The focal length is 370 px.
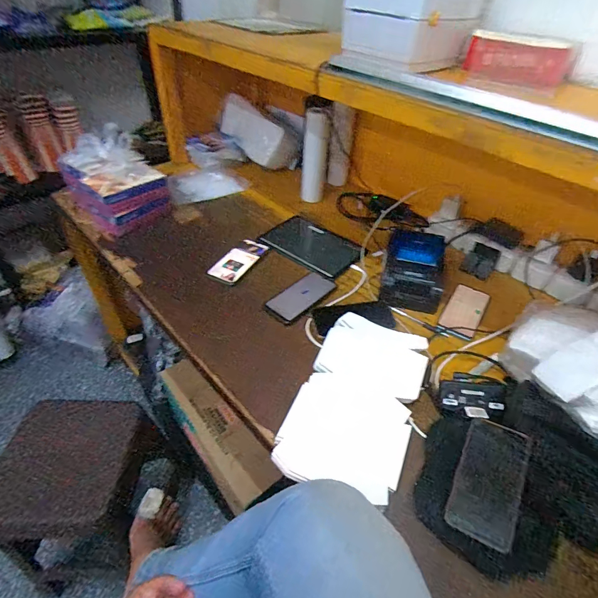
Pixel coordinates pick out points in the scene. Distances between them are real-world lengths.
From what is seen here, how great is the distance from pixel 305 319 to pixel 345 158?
64.9cm

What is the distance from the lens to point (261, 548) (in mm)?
423

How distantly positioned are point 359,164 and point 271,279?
0.55m

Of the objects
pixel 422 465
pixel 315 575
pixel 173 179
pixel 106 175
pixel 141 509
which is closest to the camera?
pixel 315 575

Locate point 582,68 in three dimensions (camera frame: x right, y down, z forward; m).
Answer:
(0.537, -0.437, 0.695)

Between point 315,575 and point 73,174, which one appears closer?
point 315,575

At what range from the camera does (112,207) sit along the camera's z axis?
0.89 metres

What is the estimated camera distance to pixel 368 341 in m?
0.69

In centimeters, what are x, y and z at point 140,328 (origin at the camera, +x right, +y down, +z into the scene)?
(-63.7, 11.7, 146.9)

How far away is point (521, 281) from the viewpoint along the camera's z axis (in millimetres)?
863

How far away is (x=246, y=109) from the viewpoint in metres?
1.25

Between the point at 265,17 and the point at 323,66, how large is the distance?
0.80 meters

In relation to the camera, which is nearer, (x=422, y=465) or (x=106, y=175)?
(x=422, y=465)

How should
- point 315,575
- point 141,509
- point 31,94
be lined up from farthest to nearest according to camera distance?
point 31,94 → point 141,509 → point 315,575

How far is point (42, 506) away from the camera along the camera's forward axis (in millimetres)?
762

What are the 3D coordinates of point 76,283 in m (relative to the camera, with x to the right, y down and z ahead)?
(-0.875, -0.063, 1.443)

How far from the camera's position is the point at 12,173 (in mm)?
1433

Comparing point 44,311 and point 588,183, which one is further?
point 44,311

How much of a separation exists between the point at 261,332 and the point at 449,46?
2.246 ft

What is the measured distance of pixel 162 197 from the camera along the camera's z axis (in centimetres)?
98.2

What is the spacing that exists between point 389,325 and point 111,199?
70.4cm

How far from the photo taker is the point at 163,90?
3.639 ft

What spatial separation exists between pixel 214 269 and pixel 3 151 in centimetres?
114.6
